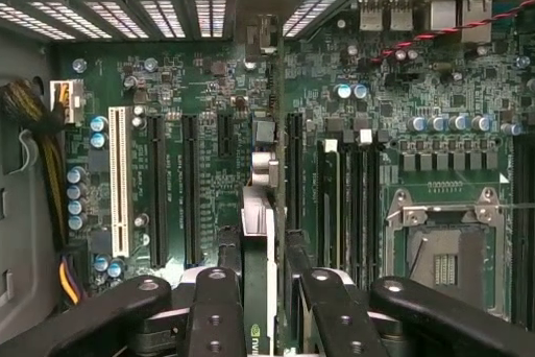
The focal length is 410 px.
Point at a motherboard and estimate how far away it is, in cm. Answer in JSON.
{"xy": [400, 177], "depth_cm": 25.1}
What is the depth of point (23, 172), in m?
0.206
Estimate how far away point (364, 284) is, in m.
0.251
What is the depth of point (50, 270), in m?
0.233
